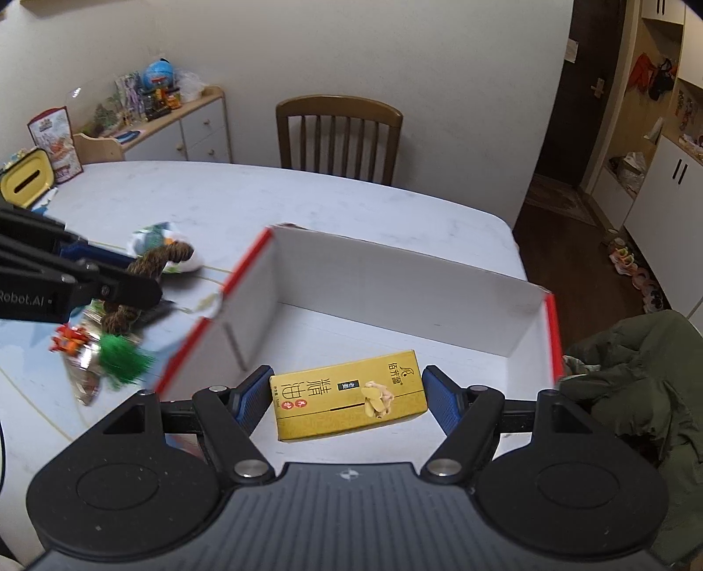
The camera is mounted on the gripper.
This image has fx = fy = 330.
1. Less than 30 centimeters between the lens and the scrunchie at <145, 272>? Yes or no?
Yes.
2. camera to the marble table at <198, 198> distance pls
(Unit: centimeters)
54.8 centimeters.
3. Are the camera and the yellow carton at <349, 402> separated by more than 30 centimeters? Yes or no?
No.
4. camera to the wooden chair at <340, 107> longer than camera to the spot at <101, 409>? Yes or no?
Yes.
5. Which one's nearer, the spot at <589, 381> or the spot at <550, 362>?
The spot at <550, 362>.
